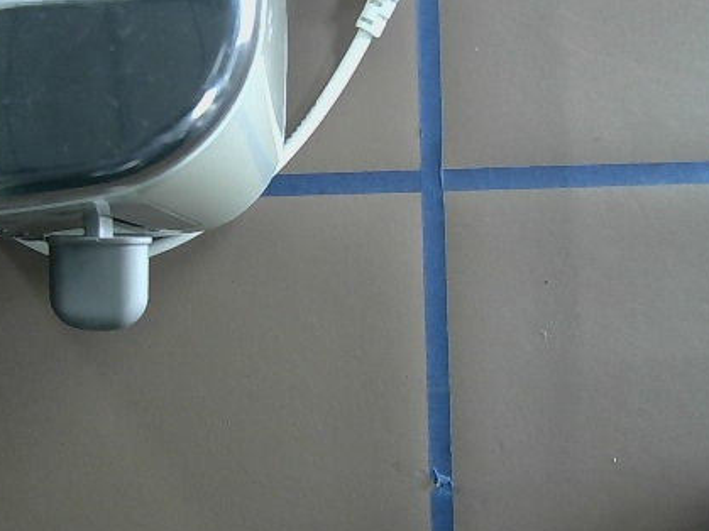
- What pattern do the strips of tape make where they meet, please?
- A cross
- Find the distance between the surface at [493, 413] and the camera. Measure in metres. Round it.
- Around 0.35 m.
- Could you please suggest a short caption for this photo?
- White appliance on a taped surface
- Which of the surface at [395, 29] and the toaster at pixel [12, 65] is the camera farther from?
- The surface at [395, 29].
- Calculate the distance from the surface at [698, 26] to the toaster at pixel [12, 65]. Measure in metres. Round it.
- Around 0.31 m.
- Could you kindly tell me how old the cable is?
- I can't tell the cable's age from a photo.
